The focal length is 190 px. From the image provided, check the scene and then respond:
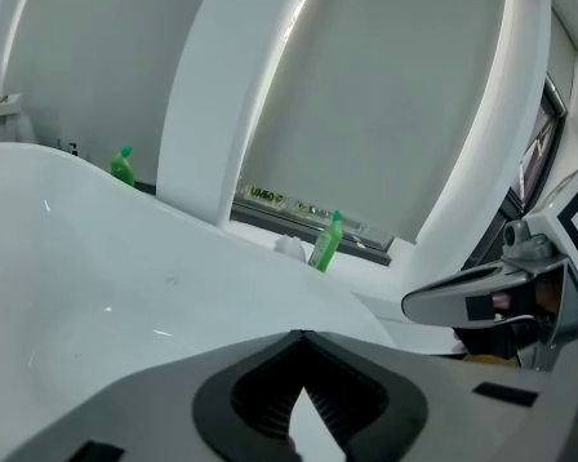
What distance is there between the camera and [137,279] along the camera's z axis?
0.504 m

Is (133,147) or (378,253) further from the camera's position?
(378,253)

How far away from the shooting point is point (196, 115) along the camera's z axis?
16.86 inches

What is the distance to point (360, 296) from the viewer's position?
2.123ft

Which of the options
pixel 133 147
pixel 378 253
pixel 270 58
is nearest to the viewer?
pixel 270 58

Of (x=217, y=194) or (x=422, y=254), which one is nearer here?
(x=217, y=194)

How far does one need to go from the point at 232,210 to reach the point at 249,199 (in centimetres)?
18.8

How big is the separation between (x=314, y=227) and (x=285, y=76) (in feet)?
2.060

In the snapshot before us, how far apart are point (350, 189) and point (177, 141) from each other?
563mm

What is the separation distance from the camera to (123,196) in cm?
44.5

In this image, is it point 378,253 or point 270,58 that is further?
point 378,253

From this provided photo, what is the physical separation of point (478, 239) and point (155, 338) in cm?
116.6

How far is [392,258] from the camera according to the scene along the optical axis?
35.77 inches

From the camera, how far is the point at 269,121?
1.912 ft

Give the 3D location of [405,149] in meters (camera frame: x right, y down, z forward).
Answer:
(0.413, -0.298, 0.603)

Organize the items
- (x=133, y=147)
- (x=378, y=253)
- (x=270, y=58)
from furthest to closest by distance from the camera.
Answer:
1. (x=378, y=253)
2. (x=133, y=147)
3. (x=270, y=58)

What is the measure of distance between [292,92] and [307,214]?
0.555 meters

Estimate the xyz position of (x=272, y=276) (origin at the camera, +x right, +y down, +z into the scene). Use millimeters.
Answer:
(-44, 123, 511)

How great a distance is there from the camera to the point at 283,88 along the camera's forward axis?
1.761ft

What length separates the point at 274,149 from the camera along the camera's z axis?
62.0cm

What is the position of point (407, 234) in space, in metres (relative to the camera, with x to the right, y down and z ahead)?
(0.502, 0.011, 0.748)

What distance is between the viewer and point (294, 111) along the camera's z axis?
56.7 centimetres

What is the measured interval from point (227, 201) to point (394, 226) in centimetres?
64.5
